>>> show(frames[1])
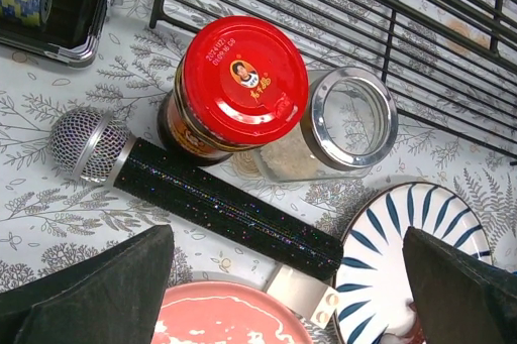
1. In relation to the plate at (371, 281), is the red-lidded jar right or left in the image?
left
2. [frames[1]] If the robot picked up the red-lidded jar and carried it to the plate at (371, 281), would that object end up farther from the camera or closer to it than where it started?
farther
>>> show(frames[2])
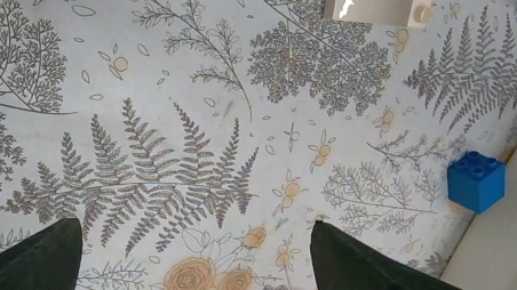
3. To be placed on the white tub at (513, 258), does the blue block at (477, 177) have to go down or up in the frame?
down
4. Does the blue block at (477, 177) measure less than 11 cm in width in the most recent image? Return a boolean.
true
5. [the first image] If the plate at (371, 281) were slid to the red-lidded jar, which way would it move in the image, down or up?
up
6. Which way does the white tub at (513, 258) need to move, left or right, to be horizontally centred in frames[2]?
left
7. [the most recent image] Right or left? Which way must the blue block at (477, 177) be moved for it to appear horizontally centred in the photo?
left
